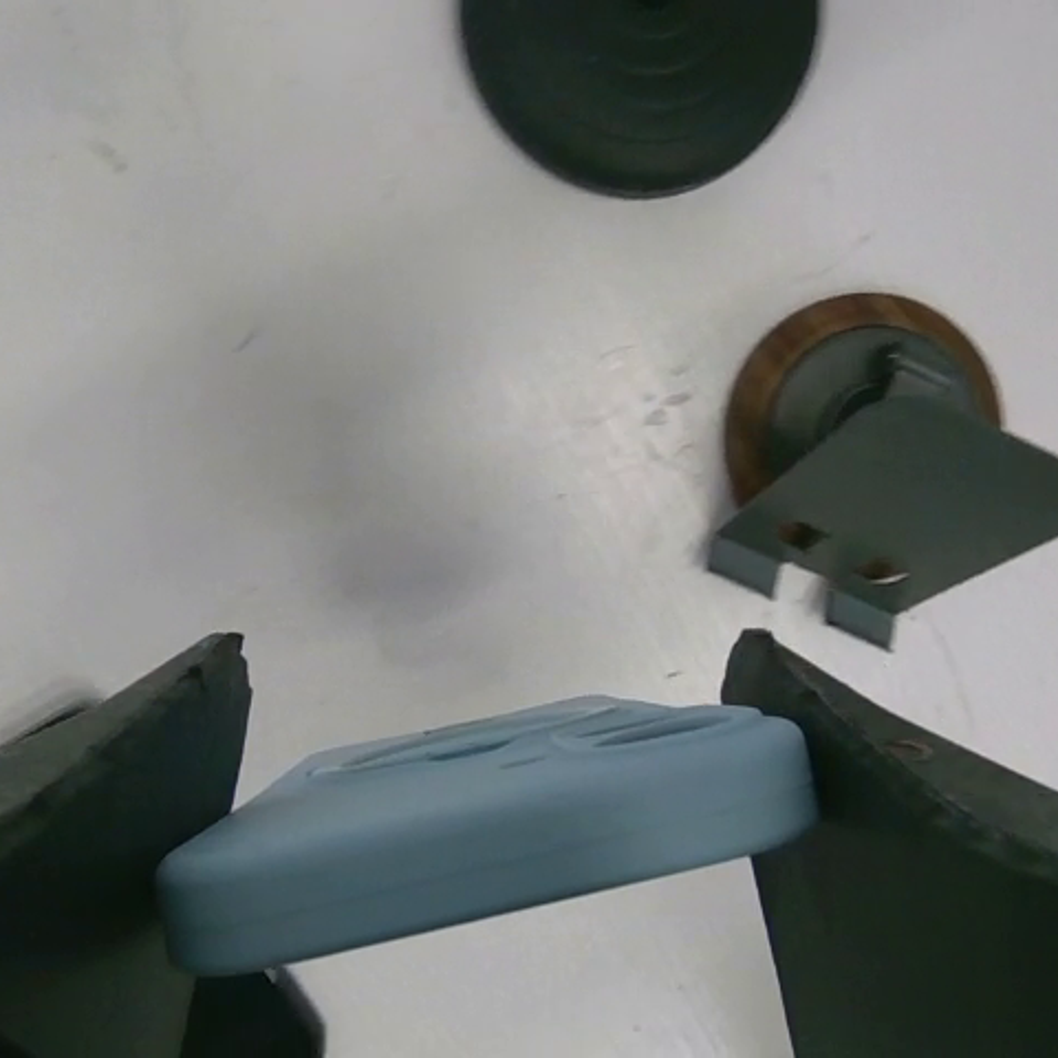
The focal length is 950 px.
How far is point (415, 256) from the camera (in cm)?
30.8
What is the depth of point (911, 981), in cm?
8.2
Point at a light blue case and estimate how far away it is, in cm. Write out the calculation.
Pixel: (567, 799)
Edges: (158, 892), (800, 741)
Span in pixels = sqrt((800 - 158)^2 + (892 - 741)^2) = 660 px
Physical span ≈ 6.6 cm
Distance = focal length * physical span / span in pixels = 950 * 6.6 / 660 = 9.5 cm
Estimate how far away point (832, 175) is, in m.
0.307
